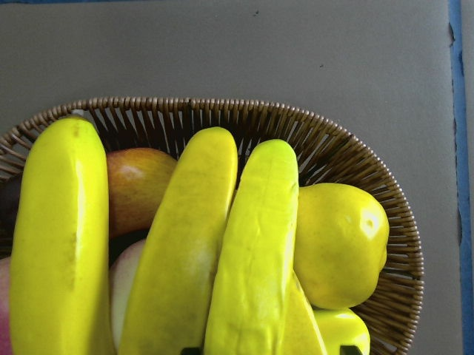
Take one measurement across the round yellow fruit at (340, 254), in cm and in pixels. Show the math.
Real size ≈ 7.3 cm
Edge pixels: (336, 308), (346, 185)
Size in the image = √((346 − 336)² + (308 − 185)²) = 123 px
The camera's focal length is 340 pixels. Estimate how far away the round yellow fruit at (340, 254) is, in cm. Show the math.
Distance from the camera = focal length × real size / size in the image = 340 × 7.3 / 123 = 20.2 cm
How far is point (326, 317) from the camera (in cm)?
20.6
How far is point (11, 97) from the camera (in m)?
0.26
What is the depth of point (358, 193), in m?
0.20
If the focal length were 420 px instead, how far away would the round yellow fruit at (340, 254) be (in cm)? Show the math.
Distance from the camera = focal length × real size / size in the image = 420 × 7.3 / 123 = 24.9 cm
